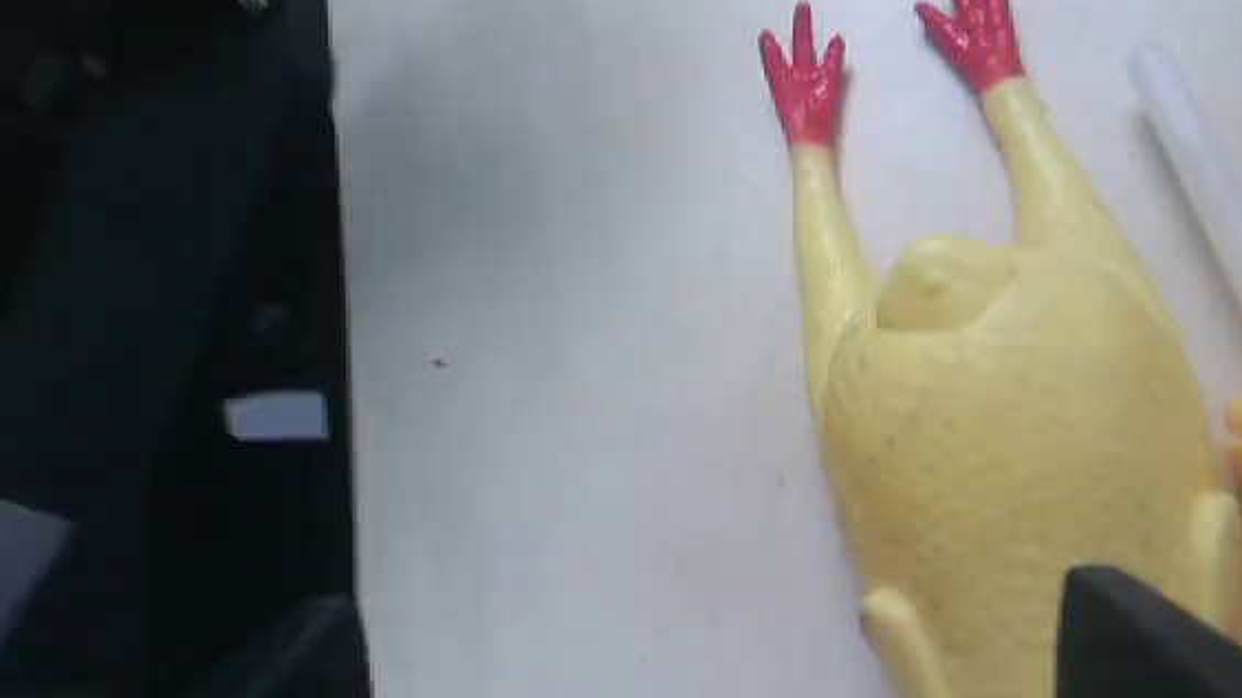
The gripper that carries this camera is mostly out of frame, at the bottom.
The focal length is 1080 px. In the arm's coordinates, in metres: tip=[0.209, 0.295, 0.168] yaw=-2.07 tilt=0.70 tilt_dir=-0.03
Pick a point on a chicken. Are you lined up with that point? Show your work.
Chicken: at (1009, 415)
Spot straight below the gripper: (894, 666)
Gap right in the image ≈ 0.027 m
Gap up in the image ≈ 0.050 m
Image right, in the arm's axes = (cos(yaw), sin(yaw)) = (cos(-2.07), sin(-2.07)) = (-0.479, -0.878)
Image up, in the arm's axes = (-sin(yaw), cos(yaw)) = (0.878, -0.479)
Move = gap right × image right + gap up × image up = 0.027 × (-0.479, -0.878) + 0.050 × (0.878, -0.479) = (0.031, -0.048) m
New position = tip + move = (0.209, 0.295) + (0.031, -0.048) = (0.240, 0.247) m
Length of the move = √(0.031² + (-0.048)²) = 0.057 m
Lined up (within 0.02 m)? 0.057 ≥ 0.02, so no
